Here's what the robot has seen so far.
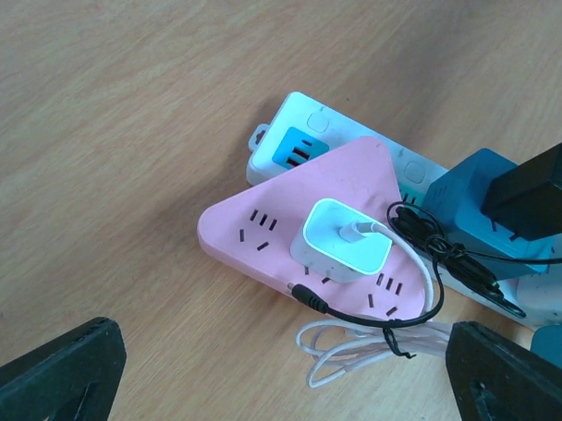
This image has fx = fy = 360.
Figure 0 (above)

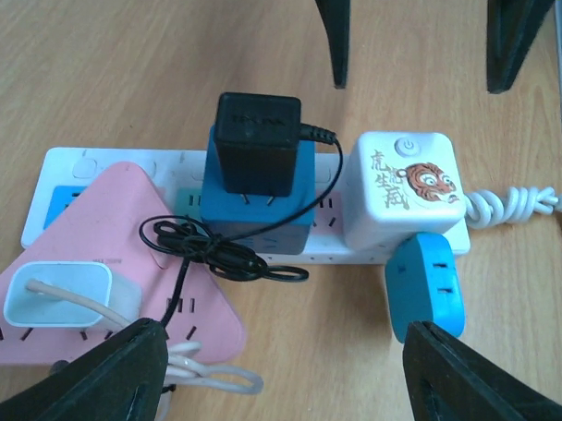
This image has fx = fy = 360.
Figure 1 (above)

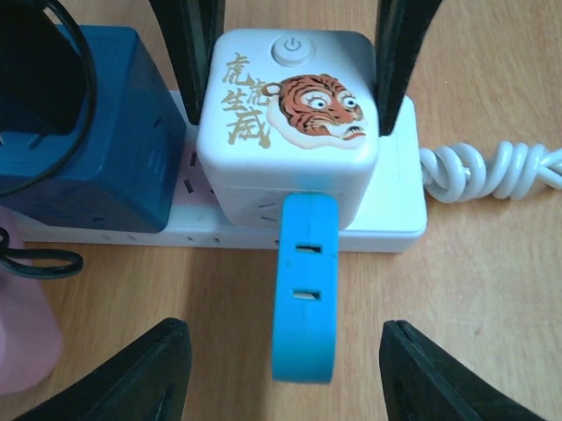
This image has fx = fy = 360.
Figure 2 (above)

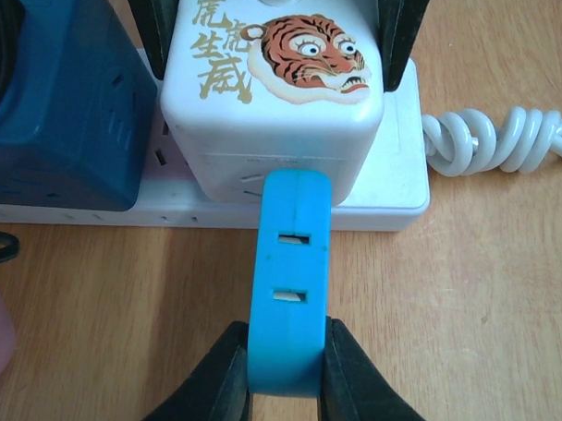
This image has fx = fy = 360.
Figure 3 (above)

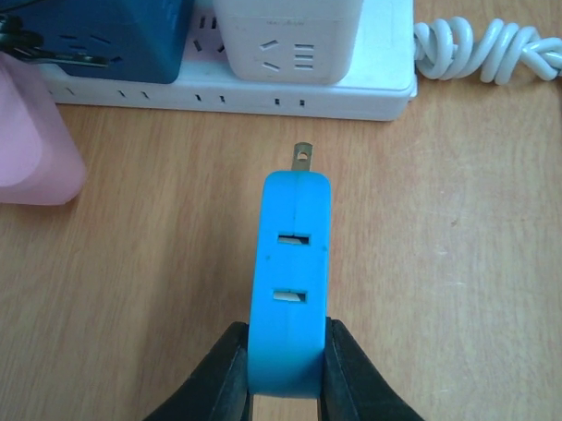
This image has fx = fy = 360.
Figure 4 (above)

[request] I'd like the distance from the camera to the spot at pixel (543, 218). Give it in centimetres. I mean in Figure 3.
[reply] Looks like 17.0 centimetres.
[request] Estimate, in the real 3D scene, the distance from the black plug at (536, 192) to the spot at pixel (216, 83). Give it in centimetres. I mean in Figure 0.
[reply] About 24.7 centimetres apart.
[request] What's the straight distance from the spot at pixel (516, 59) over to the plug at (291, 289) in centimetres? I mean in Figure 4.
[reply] I get 18.7 centimetres.
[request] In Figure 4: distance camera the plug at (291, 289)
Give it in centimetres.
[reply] About 7.9 centimetres.
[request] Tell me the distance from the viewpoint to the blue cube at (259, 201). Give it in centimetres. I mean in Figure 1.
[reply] Maybe 18.6 centimetres.
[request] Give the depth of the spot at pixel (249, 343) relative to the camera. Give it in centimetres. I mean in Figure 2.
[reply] It's 17.2 centimetres away.
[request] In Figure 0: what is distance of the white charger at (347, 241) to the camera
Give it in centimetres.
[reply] Estimated at 17.3 centimetres.
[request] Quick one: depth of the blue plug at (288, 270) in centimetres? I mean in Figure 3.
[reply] Estimated at 8.0 centimetres.
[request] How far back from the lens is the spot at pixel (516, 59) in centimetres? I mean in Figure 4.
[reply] That's 18.5 centimetres.
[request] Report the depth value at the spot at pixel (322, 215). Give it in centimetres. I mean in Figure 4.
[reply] Its depth is about 8.4 centimetres.
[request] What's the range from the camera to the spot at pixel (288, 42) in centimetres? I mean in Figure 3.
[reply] Around 9.2 centimetres.
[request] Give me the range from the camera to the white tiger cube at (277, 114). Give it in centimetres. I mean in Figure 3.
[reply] Maybe 8.6 centimetres.
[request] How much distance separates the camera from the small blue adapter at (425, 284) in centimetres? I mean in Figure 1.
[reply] 18.0 centimetres, roughly.
